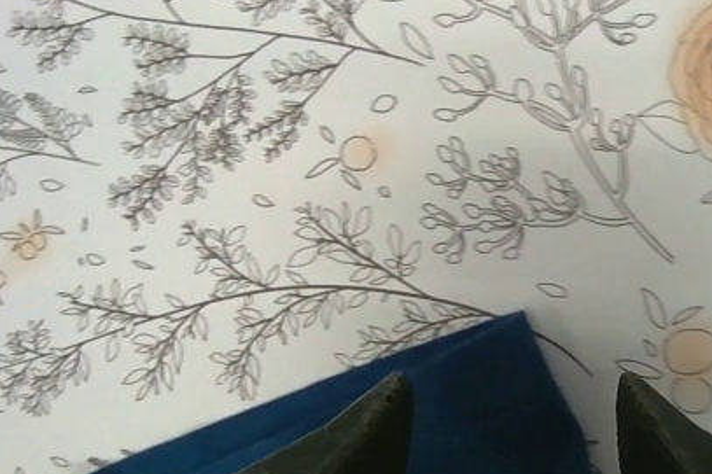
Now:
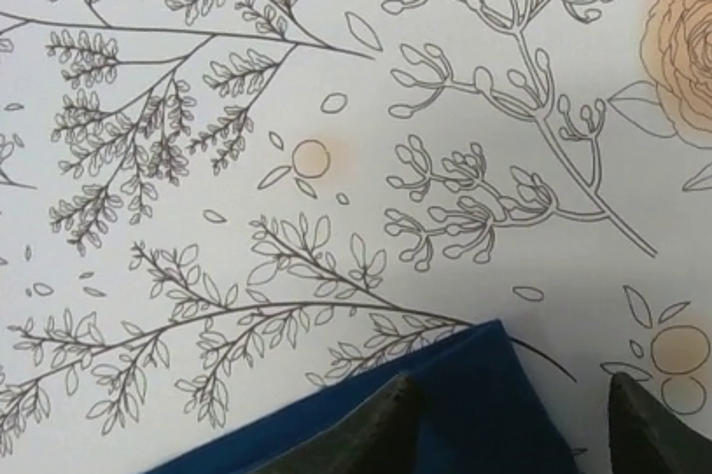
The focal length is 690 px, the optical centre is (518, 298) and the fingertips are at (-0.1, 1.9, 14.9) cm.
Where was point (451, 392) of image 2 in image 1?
[472, 378]
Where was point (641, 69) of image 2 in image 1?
[669, 89]
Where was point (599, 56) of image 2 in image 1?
[631, 76]
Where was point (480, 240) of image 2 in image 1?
[510, 237]
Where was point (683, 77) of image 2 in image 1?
[707, 100]
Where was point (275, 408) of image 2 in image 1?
[303, 385]
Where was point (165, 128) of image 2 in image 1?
[225, 117]
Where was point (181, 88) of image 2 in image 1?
[243, 81]
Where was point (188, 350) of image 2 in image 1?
[225, 325]
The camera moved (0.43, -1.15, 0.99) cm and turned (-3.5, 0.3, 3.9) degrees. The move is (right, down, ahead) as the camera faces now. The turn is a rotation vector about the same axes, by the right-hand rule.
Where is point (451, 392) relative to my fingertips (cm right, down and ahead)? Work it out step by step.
In image 1: (472, 378)
Lens distortion: small
Without the rotation = (472, 378) rotated by (3.5, -0.3, -3.9) degrees = (473, 339)
Shift in y = 339 - 392 = -53 px
Pixels from centre = 339 - 298 = 41 px
Depth = (focal length · move down - pixels from centre · move ahead) / shift = (690 · (-1.15) - 41 · 0.99) / (-53) = (-793.5 - 40.59) / (-53) = -834.09 / (-53) = 15.7 cm
Right of the camera = (x - centre x) · depth / focal length = (451 - 518) · 15.7 / 690 = -1.5 cm
Down from the camera = (y - centre y) · depth / focal length = (392 - 298) · 15.7 / 690 = 2.1 cm
Offset = (right, down, depth) - fingertips = (-1.5, 2.1, 15.7) - (-0.1, 1.9, 14.9) = (-1.4, 0.2, 0.8) cm
If I closed now, would that point be between the fingertips? yes
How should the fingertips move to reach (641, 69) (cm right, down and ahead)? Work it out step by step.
In image 1: (669, 89)
Lens distortion: small
Without the rotation = (669, 89) rotated by (3.5, -0.3, -3.9) degrees = (652, 32)
Shift in y = 32 - 69 = -37 px
Pixels from centre = 32 - 298 = -266 px
Depth = (focal length · move down - pixels from centre · move ahead) / shift = (690 · (-1.15) - (-266) · 0.99) / (-37) = (-793.5 - (-263.34)) / (-37) = -530.16 / (-37) = 14.3 cm
Right of the camera = (x - centre x) · depth / focal length = (641 - 518) · 14.3 / 690 = 2.5 cm
Down from the camera = (y - centre y) · depth / focal length = (69 - 298) · 14.3 / 690 = -4.7 cm
Offset = (right, down, depth) - fingertips = (2.5, -4.7, 14.3) - (-0.1, 1.9, 14.9) = (2.6, -6.6, -0.6) cm
If I closed now, would that point be between the fingertips? no
